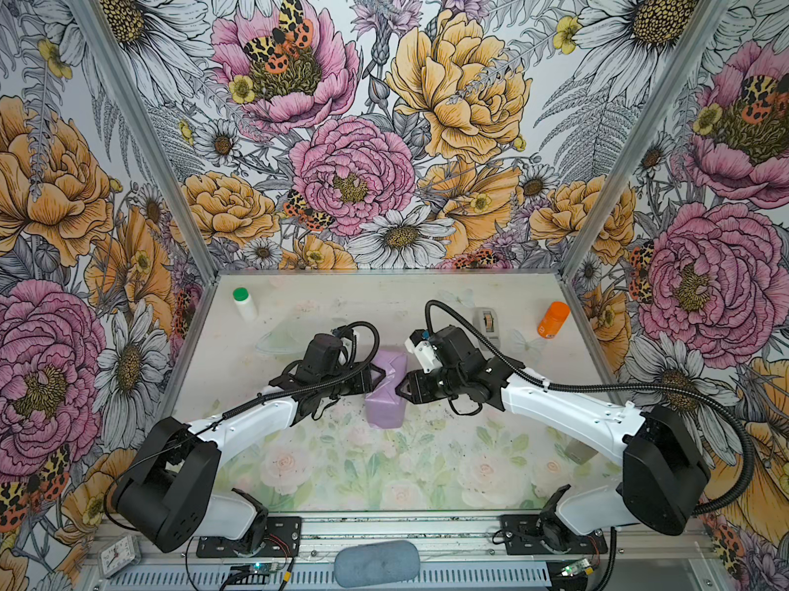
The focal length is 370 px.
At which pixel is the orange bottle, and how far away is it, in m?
(557, 312), 1.011 m
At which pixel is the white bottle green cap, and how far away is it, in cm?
(243, 301), 105.7 cm
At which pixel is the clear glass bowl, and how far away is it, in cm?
(290, 336), 108.5 cm
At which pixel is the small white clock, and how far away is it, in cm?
(120, 556), 70.8 cm
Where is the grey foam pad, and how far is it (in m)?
(397, 562), 0.698 m
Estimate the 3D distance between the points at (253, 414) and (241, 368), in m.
0.502
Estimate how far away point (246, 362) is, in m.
1.023
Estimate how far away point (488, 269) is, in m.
1.304
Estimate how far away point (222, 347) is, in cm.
106.0
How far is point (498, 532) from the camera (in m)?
0.736
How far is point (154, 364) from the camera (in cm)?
96.6
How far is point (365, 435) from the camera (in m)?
0.896
